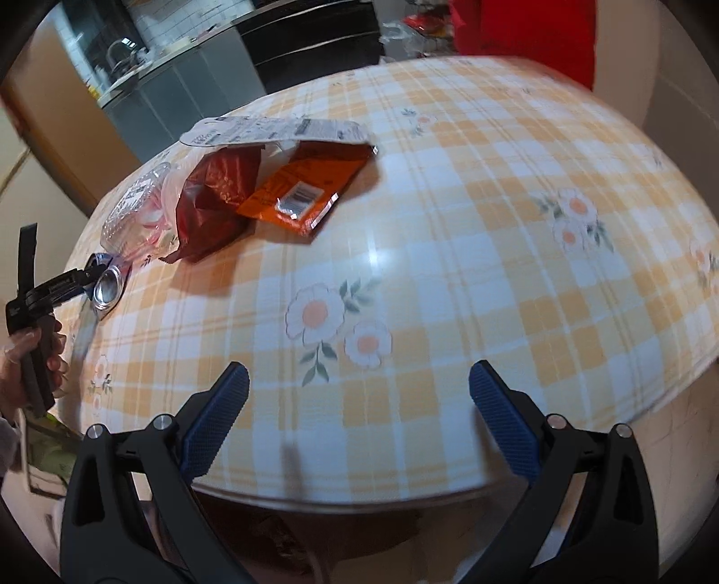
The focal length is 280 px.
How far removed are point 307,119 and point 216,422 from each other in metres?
0.263

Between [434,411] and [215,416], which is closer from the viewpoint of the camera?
[215,416]

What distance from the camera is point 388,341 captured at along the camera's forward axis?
0.485ft

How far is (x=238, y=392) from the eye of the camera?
100mm

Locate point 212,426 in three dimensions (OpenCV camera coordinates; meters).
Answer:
(-0.049, 0.046, 0.074)

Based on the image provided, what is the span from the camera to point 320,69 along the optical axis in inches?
57.74

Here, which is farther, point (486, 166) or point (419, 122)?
point (419, 122)

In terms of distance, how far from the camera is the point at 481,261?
0.517 ft

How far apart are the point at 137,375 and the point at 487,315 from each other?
0.275 meters

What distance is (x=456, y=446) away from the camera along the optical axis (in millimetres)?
113

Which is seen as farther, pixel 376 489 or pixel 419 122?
pixel 419 122

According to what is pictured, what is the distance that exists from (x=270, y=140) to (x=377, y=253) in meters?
0.123

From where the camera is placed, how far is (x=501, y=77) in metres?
0.293

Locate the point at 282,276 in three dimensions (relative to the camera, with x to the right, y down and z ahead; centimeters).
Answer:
(-5.3, -0.8, 18.6)

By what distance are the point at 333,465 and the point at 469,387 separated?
7.9 centimetres

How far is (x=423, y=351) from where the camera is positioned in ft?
0.462

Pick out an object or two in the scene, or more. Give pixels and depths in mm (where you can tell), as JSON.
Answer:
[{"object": "can", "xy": [108, 287]}, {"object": "dark red wrapper", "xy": [215, 202], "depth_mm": 205}, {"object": "orange wrapper", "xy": [306, 188], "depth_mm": 211}, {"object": "white printed strip", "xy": [269, 130], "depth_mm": 205}]

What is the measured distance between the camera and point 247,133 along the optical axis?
202 millimetres
